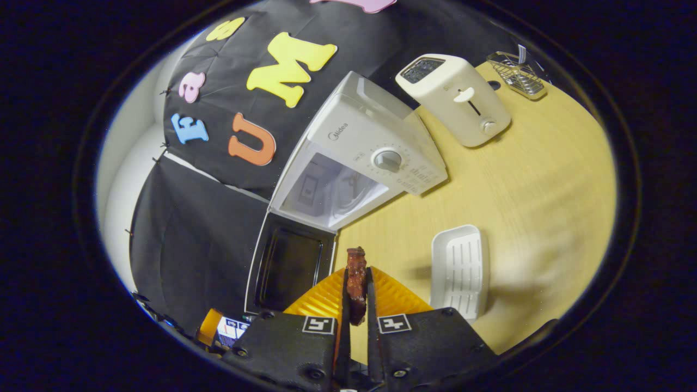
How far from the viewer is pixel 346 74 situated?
47.0cm

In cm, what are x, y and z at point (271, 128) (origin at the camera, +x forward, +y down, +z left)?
(69.9, -38.8, 37.3)

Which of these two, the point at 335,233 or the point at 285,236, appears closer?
the point at 285,236

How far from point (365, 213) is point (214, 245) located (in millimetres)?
1156

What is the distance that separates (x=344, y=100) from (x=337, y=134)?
0.05 m

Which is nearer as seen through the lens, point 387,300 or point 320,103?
point 387,300

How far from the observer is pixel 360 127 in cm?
20.0

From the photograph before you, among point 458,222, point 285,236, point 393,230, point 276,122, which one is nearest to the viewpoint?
point 458,222

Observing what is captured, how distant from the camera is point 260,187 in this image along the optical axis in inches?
41.70

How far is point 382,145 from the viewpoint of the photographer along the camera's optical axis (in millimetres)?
223

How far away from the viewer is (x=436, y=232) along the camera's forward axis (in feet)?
0.93

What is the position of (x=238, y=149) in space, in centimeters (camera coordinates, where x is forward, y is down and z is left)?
(80.5, -33.1, 64.5)

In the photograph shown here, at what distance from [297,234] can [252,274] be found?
0.18m

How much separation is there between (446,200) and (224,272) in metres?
1.44

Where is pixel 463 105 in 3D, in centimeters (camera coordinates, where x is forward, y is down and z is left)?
(17.5, -15.8, -16.5)

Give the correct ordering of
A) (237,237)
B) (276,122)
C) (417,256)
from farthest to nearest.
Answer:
1. (237,237)
2. (276,122)
3. (417,256)

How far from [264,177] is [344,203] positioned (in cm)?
71.8

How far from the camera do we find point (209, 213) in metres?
0.82

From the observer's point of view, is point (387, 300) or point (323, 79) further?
point (323, 79)

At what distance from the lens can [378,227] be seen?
428 mm

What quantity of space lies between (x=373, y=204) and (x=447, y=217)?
18.7 cm

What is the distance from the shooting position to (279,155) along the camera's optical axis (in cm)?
83.2

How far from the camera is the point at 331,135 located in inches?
8.35
